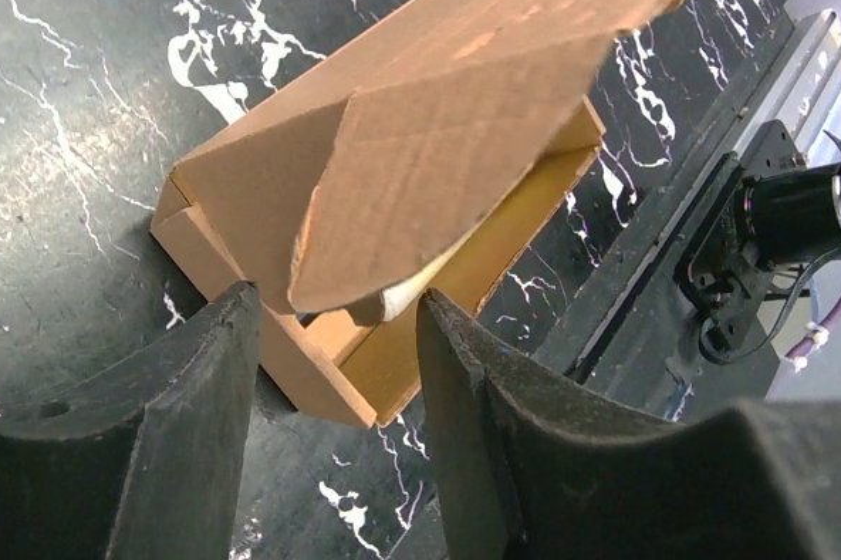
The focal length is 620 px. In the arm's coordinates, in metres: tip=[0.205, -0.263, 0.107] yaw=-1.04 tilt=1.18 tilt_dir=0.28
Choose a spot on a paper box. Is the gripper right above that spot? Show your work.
Paper box: pixel (421, 147)
Spot straight below the gripper: (208, 322)
Offset right in the image ≈ -0.025 m (as if seen from straight overhead; perspective puts the point's pixel right of the landing spot)
Offset up in the image ≈ 0.012 m
Image right, in the arm's axes = (cos(yaw), sin(yaw)) = (cos(-1.04), sin(-1.04)) = (0.506, -0.862)
Image up, in the arm's axes = (-sin(yaw), cos(yaw)) = (0.862, 0.506)
Move = offset right × image right + offset up × image up = -0.025 × (0.506, -0.862) + 0.012 × (0.862, 0.506) = (-0.002, 0.028) m
New position = tip + move = (0.205, -0.263) + (-0.002, 0.028) = (0.203, -0.235) m
Length of the move = √((-0.002)² + 0.028²) = 0.028 m
Lined up (within 0.02 m)? 0.028 ≥ 0.02, so no
